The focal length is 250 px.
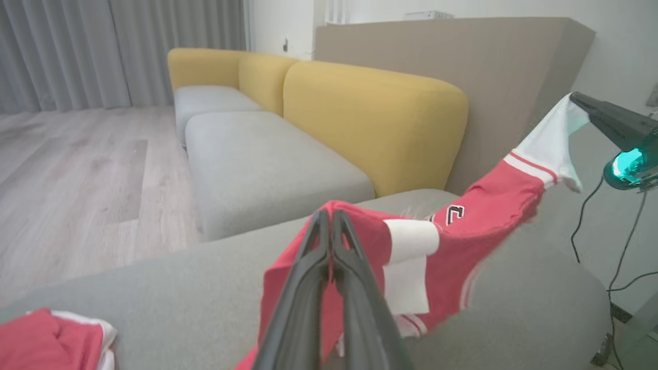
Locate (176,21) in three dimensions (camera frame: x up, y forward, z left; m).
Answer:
(2.089, 2.896, 1.822)

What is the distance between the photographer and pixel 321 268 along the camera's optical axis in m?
0.08

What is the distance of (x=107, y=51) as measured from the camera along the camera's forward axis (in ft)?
8.79

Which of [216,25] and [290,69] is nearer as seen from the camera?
[290,69]

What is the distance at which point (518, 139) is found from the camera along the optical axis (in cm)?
81.3

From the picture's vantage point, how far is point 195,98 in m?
1.89

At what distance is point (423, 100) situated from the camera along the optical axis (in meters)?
0.80

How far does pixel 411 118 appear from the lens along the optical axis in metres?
0.82

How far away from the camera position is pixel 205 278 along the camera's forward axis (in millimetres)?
425

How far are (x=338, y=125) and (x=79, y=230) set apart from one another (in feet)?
4.02

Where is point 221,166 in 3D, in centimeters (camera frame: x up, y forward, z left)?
(10.4, 87.1, 37.4)

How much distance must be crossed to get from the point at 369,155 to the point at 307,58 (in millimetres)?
1369

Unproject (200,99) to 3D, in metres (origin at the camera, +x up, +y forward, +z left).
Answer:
(0.727, 1.866, 0.965)

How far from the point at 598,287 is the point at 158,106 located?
4.01 meters

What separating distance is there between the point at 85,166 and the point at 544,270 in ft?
7.62

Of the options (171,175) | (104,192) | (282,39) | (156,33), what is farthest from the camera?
(156,33)

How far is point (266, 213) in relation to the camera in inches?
28.74

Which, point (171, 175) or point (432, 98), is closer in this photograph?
point (432, 98)

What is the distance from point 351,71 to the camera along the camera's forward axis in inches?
44.29

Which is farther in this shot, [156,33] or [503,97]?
[156,33]

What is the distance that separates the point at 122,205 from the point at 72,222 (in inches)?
8.08

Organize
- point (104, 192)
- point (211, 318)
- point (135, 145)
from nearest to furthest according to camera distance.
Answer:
point (211, 318) → point (104, 192) → point (135, 145)

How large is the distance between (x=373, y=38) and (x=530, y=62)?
80.1cm
